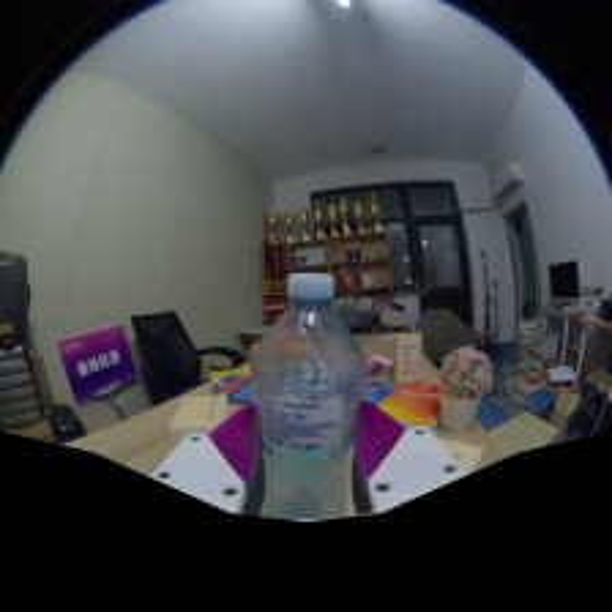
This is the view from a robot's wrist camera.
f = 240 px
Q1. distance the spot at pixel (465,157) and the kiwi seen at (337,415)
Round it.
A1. not visible

Q2. Depth estimate for the black chair seen at (170,356), please. Round it.
A2. 1.4 meters

